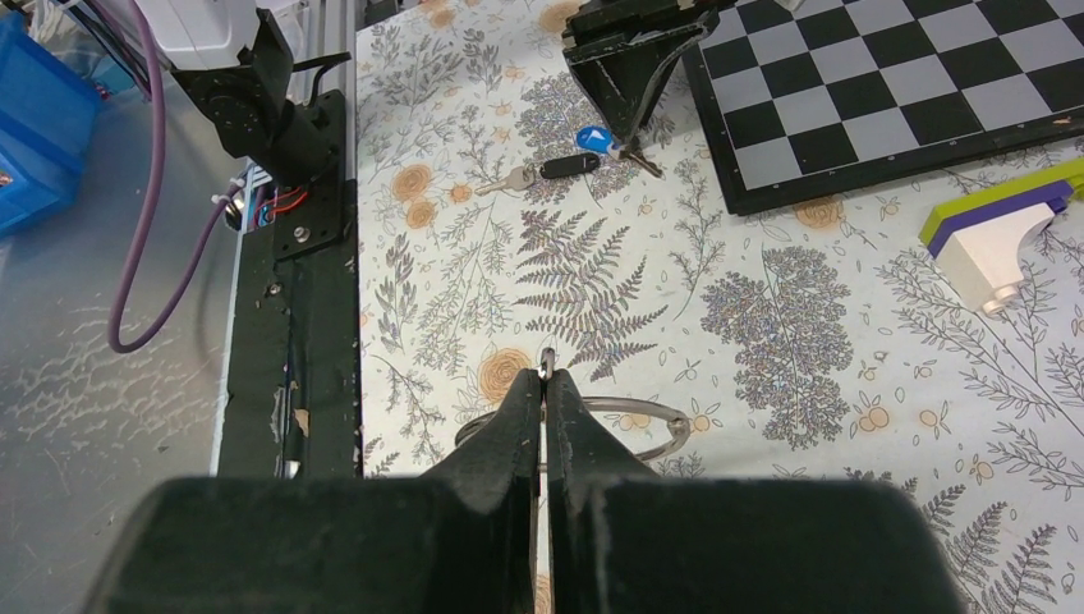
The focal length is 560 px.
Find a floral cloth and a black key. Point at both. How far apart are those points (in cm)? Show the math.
Floral cloth: pixel (777, 320), depth ≈ 34.5 cm
Black key: pixel (566, 166), depth ≈ 44.5 cm
Offset across the image ≈ 17.7 cm
Depth offset = 44.5 − 34.5 = 10.0 cm
Total distance = √(offset across the image² + depth offset²) = √(17.7² + 10.0²) = 20.3 cm
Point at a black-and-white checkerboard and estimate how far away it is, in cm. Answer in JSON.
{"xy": [867, 90], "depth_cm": 37.3}
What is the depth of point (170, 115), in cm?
66.6
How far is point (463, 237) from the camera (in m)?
0.45
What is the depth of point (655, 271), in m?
0.39
